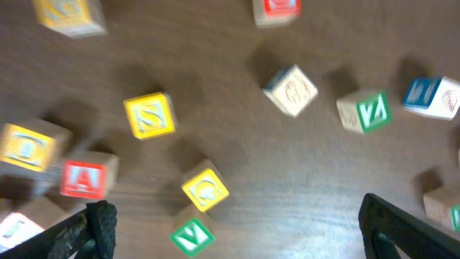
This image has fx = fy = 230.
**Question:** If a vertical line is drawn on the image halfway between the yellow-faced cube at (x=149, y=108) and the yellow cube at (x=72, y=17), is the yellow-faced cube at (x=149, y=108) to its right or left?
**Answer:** right

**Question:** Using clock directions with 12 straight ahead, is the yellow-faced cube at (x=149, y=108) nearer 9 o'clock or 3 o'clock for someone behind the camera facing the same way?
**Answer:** 9 o'clock

